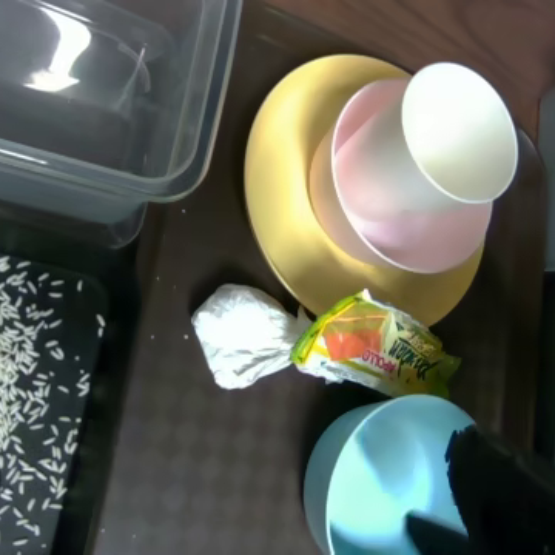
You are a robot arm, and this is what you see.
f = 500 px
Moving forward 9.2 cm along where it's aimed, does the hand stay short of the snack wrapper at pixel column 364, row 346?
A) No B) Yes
B
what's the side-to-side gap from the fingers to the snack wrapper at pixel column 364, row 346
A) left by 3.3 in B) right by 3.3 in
B
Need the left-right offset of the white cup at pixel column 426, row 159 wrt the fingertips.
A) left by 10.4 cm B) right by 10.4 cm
B
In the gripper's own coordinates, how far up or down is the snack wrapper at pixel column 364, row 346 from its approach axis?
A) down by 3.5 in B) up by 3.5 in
A
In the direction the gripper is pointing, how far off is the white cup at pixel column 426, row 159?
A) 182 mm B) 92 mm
A
